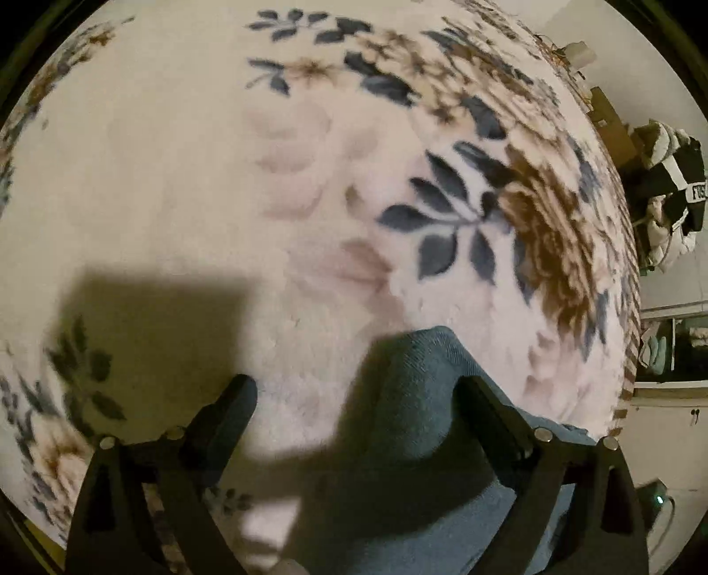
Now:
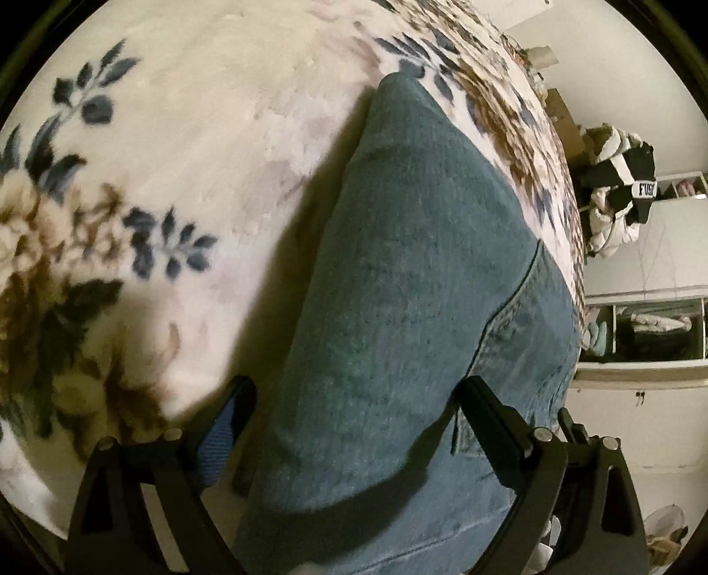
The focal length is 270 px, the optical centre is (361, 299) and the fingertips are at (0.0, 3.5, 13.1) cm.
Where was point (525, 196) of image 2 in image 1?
[571, 342]
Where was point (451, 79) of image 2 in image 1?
[495, 221]
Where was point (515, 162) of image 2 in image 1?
[568, 300]
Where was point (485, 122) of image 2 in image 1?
[537, 270]
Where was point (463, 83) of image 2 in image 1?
[512, 210]
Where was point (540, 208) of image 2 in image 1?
[590, 337]
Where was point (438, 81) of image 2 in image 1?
[476, 250]
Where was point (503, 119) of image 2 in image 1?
[561, 228]
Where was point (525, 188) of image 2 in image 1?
[574, 330]
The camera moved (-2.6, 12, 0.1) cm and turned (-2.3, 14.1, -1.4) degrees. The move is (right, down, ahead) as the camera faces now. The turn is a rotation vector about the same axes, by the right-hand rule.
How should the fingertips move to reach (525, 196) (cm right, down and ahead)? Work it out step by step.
Match in image 1: (571, 342)
Lens distortion: too large to triangulate
Depth by eye ≈ 19.5 cm
Right of the camera ≈ 14.7 cm
Down from the camera ≈ -9.2 cm
From the fingertips = (right, down, depth) - fingertips = (14.7, -9.2, 19.5) - (0.0, 3.5, 13.1) = (14.7, -12.7, 6.4) cm
Between the fingers? no
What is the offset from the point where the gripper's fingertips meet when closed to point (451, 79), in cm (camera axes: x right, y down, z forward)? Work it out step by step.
Match in image 1: (495, 221)
Lens distortion: too large to triangulate
Depth by eye ≈ 14.6 cm
Right of the camera ≈ 6.8 cm
Down from the camera ≈ -16.7 cm
From the fingertips = (right, down, depth) - fingertips = (6.8, -16.7, 14.6) - (0.0, 3.5, 13.1) = (6.8, -20.2, 1.5) cm
Between the fingers? no
